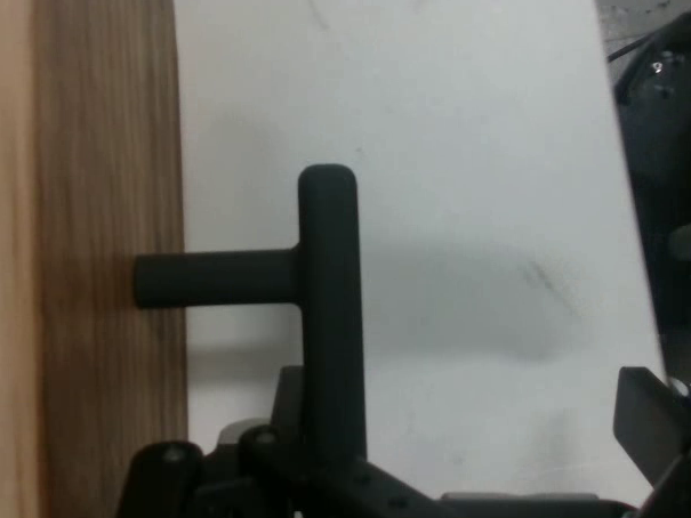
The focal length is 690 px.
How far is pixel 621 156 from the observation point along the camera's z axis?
246 millimetres

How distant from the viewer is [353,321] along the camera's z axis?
5.26 inches

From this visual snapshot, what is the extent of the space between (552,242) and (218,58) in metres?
0.136

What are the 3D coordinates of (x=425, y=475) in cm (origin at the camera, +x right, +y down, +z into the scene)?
(2.8, 7.5, 24.1)

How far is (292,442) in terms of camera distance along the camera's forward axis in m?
0.126

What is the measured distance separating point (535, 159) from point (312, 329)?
143 mm

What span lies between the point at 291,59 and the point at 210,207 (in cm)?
6.0

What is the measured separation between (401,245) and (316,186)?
0.363 feet

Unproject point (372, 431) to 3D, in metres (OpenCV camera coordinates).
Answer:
(0.010, 0.061, 0.242)

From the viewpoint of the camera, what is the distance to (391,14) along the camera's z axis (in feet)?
0.818

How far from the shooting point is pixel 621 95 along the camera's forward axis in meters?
0.693

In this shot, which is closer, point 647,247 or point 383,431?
point 383,431

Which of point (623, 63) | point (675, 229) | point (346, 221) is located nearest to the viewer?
point (346, 221)

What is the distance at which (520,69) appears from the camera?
0.247 metres

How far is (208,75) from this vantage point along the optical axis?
24.9cm

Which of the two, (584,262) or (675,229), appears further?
(675,229)

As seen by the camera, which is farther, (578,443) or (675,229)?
(675,229)

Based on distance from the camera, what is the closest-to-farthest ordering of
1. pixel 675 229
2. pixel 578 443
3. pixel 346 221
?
pixel 346 221, pixel 578 443, pixel 675 229

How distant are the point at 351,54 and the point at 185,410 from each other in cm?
13.8

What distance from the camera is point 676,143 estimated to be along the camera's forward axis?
69.2 centimetres

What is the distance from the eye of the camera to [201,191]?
0.247 meters

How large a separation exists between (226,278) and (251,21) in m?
0.135

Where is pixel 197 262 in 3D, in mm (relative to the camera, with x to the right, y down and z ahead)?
(-33, 1, 152)
